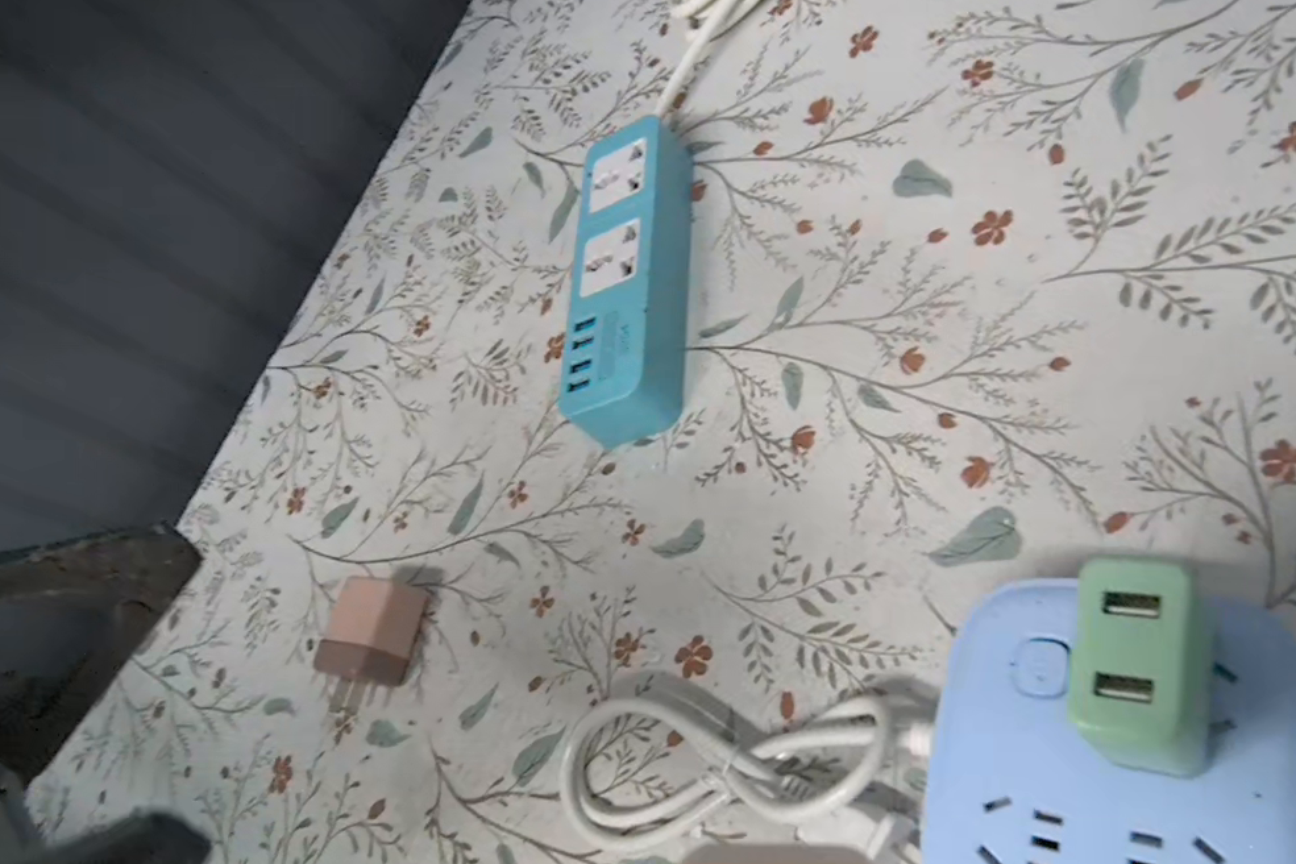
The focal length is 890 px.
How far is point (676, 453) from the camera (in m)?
0.400
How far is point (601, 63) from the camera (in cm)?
55.4
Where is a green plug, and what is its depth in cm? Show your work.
Position in the image: (1145, 619)
Edges: (1070, 663), (1210, 669)
Apparent size = sqrt((1210 - 1070)**2 + (669 - 663)**2) = 140 px
Real size ~ 3.1 cm
Depth = focal length * real size / apparent size = 890 * 3.1 / 140 = 19.7 cm
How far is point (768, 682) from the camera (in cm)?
33.3
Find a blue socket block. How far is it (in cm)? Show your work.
Position in the image: (635, 196)
Edges: (618, 444), (634, 123)
Apparent size = sqrt((634 - 618)**2 + (444 - 123)**2) = 321 px
Real size ~ 16.3 cm
Depth = focal length * real size / apparent size = 890 * 16.3 / 321 = 45.2 cm
